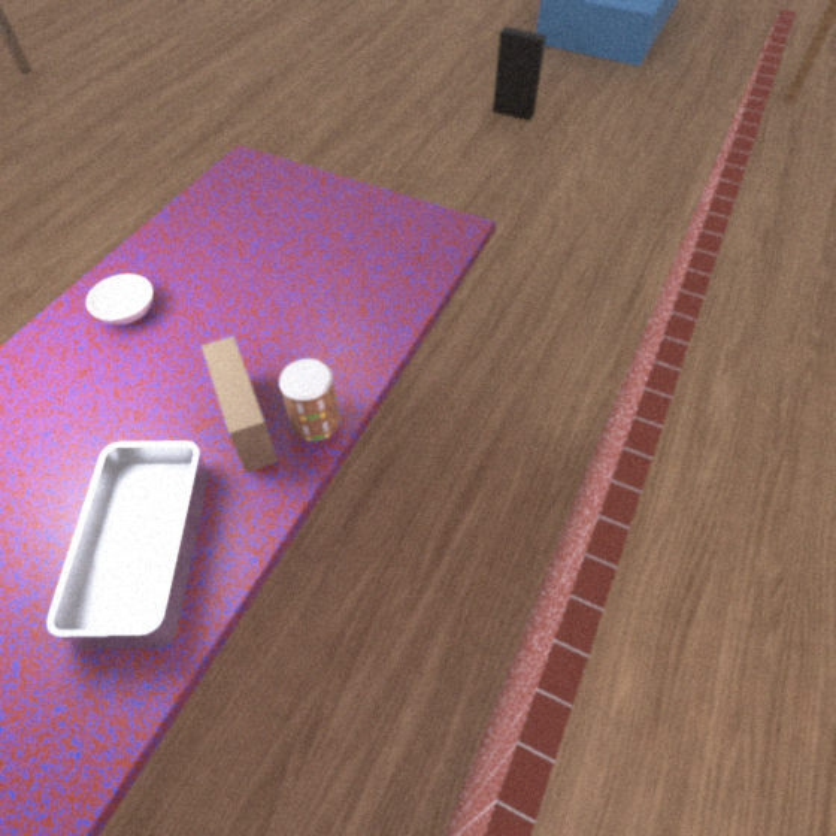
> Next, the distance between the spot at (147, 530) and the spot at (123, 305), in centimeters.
45.9 cm
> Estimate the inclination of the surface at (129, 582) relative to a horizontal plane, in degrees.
0 deg
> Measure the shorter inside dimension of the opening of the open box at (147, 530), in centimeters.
12.3 cm
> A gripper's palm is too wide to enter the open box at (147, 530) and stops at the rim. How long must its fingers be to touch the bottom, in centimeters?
4.9 cm
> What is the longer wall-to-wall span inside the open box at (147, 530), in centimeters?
25.6 cm
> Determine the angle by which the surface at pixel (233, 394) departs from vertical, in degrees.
90 deg
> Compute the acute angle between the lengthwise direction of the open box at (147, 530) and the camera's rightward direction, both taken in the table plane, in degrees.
89 deg
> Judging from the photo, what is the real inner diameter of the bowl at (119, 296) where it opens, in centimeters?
10.0 cm
